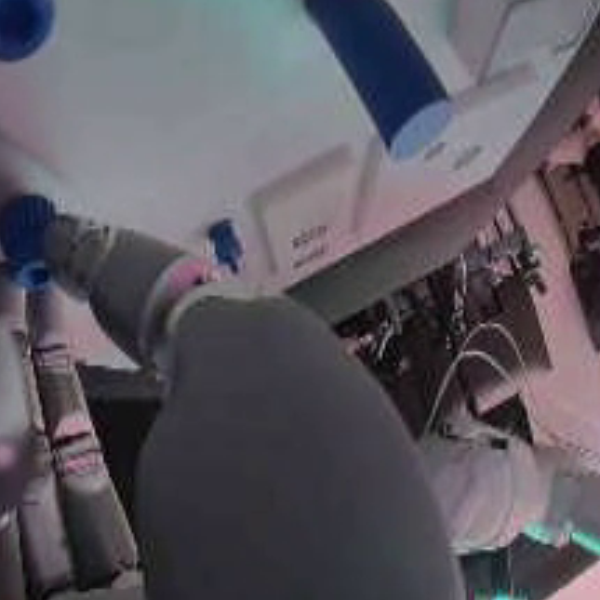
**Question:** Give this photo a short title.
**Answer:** Robot gripper over a workbench

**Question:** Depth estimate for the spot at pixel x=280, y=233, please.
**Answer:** 216 millimeters

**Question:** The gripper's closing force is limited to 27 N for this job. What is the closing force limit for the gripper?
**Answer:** 27 N

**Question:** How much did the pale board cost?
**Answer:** I can't tell its price from the photo.

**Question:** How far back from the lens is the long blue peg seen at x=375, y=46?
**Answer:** 78 millimeters

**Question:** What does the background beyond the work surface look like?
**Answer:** It is a cluttered area with cables and assorted equipment.

